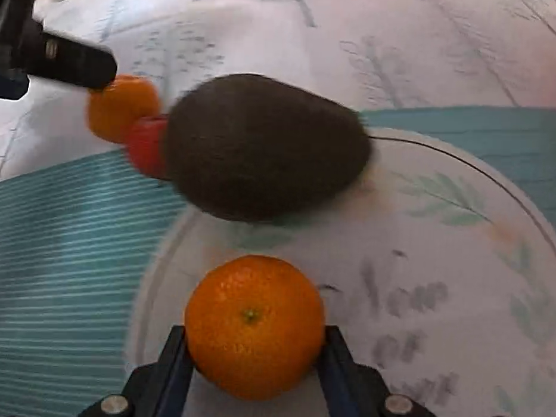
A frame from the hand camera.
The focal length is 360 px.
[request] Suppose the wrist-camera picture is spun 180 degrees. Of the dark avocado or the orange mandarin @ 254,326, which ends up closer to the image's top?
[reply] the orange mandarin
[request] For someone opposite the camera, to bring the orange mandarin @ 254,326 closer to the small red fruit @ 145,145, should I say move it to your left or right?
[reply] right
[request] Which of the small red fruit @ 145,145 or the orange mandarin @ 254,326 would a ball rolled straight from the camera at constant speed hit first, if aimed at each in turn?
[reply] the orange mandarin
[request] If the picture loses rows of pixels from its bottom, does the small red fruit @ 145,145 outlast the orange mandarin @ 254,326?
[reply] yes
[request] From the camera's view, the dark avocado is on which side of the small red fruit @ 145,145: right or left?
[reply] right
